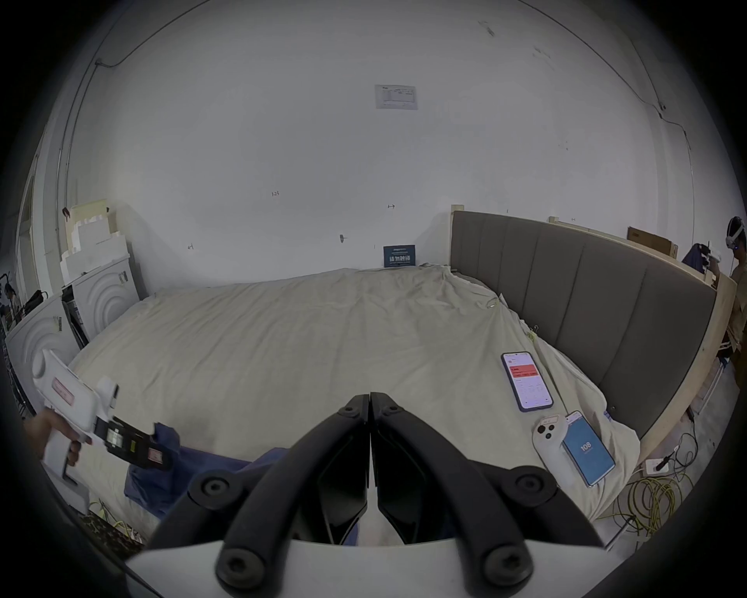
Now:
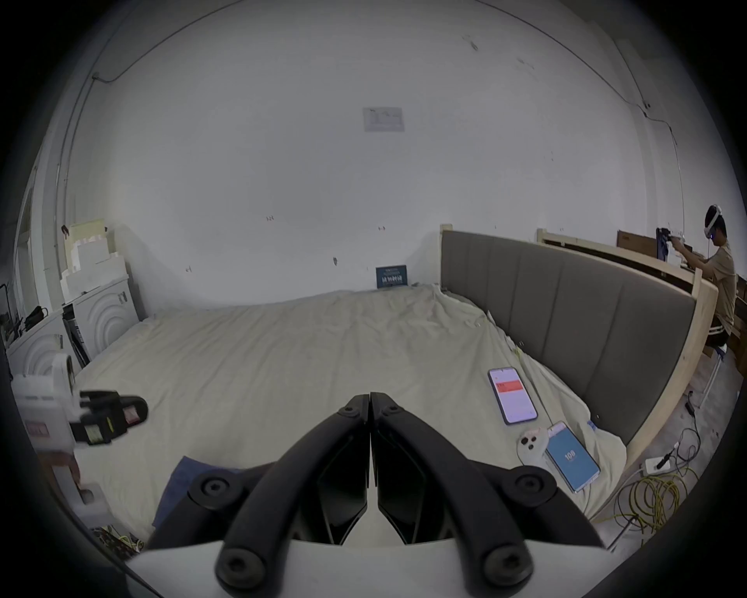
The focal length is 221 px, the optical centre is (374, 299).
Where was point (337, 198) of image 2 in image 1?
[345, 174]
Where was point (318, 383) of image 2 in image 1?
[321, 361]
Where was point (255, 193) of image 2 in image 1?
[260, 168]
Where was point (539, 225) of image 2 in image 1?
[551, 213]
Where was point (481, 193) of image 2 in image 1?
[493, 176]
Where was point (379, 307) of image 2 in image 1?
[387, 286]
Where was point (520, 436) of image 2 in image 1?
[536, 424]
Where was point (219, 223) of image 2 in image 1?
[222, 199]
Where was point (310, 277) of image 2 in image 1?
[315, 254]
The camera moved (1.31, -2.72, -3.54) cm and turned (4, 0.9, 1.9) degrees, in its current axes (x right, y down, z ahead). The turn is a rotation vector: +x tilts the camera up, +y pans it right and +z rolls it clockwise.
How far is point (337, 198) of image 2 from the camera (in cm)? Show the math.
In image 1: (345, 174)
Lens distortion: too large to triangulate
Estimated depth ≈ 108.2 cm
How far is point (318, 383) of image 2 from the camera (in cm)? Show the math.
In image 1: (321, 361)
Lens distortion: small
With the camera's turn undone = (321, 361) rotated by (-4, -0.9, -1.9) degrees = (318, 380)
Shift in y = 380 - 383 = -3 px, too small to triangulate
Estimated depth ≈ 52.0 cm
